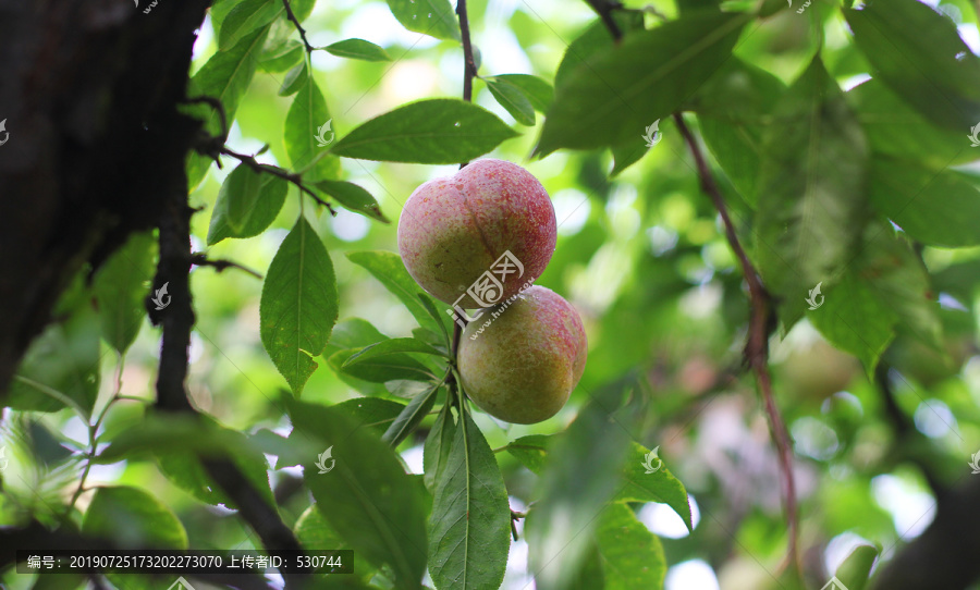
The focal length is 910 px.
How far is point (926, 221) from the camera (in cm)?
30.2
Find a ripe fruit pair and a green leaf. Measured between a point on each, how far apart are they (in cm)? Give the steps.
Ripe fruit pair: at (497, 268), depth: about 33.4 cm
Green leaf: at (810, 191), depth: about 26.1 cm
Offset across the image: about 9.2 cm
Depth offset = 33.4 - 26.1 = 7.3 cm
Straight-line distance = sqrt(offset across the image^2 + depth offset^2) = sqrt(9.2^2 + 7.3^2) = 11.7 cm
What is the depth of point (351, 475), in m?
0.232
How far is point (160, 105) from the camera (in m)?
0.233
